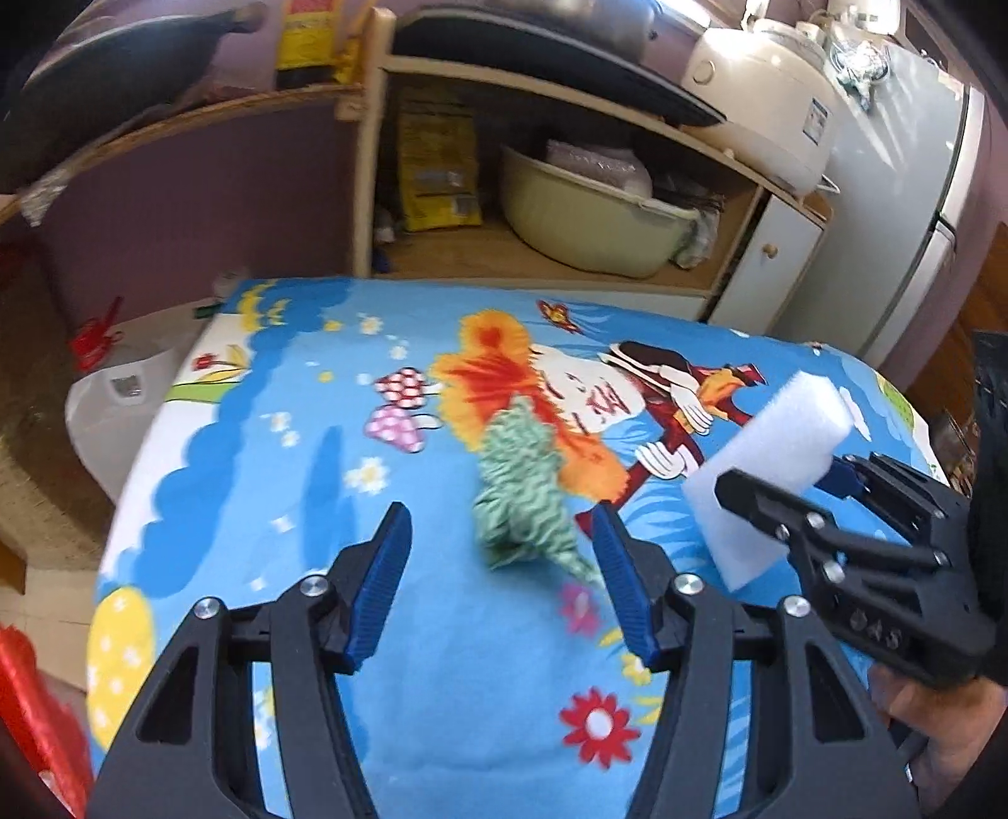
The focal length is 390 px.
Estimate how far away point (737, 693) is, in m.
0.133
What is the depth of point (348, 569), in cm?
8.3
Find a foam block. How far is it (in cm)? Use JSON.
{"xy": [769, 467], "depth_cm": 12.5}
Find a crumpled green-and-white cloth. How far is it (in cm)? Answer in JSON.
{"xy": [523, 498], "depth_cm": 15.6}
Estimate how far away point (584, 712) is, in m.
0.125
